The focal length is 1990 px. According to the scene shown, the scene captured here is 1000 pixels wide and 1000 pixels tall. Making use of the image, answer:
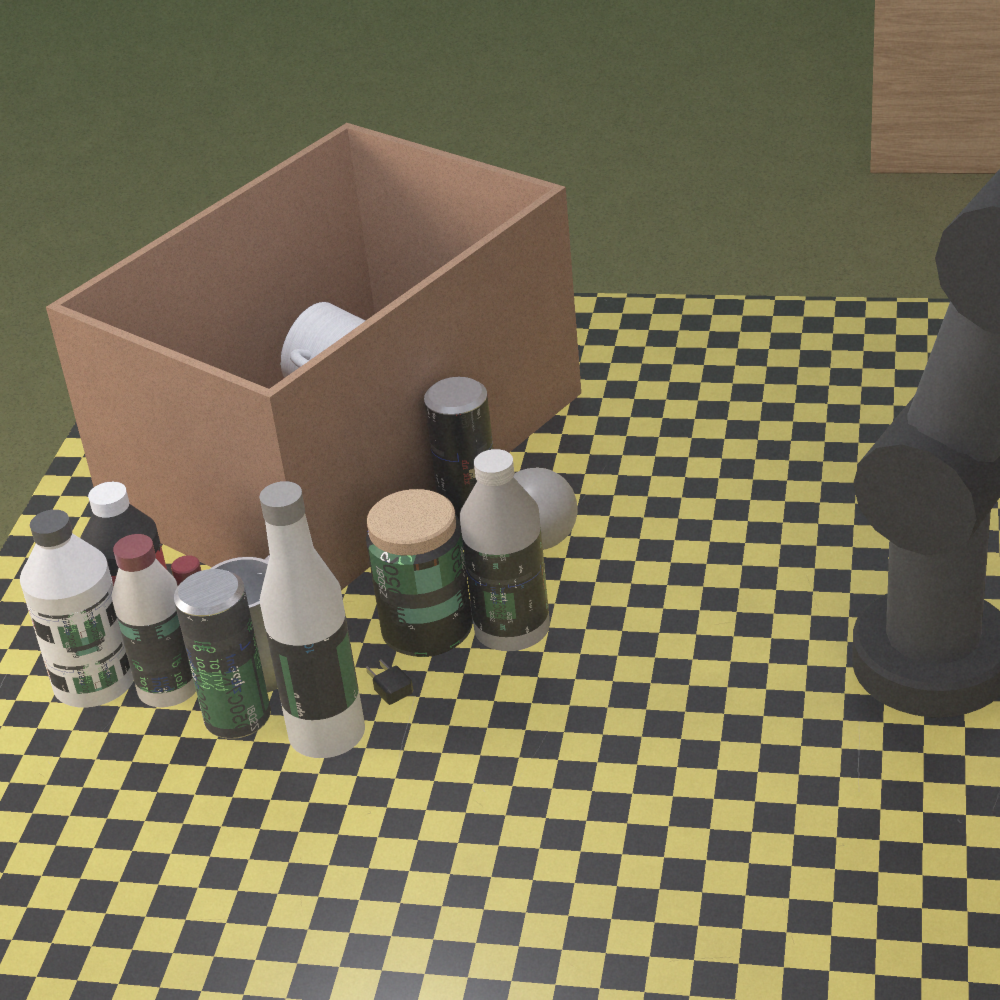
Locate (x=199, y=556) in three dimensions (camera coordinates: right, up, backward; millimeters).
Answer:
(-260, -49, -1721)

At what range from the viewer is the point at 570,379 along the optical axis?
1856mm

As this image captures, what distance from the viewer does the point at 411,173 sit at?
6.081 feet

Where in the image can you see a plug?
(391, 683)

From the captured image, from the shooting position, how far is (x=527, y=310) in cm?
176.2

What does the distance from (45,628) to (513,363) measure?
1.591ft

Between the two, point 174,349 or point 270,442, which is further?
point 174,349

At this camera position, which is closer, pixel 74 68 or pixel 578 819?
pixel 578 819

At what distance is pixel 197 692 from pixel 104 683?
9.7cm

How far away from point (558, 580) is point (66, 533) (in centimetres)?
40.9

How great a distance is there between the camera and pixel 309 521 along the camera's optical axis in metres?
1.61

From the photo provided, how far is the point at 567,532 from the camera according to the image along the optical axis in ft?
5.49

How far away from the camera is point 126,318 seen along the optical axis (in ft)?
5.67

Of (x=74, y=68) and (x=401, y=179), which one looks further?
(x=74, y=68)

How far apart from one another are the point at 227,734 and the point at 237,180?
228.2 centimetres

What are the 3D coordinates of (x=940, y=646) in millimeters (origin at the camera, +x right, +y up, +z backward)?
(328, -109, -1479)

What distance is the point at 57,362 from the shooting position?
10.552 feet

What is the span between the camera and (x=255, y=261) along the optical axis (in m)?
1.83
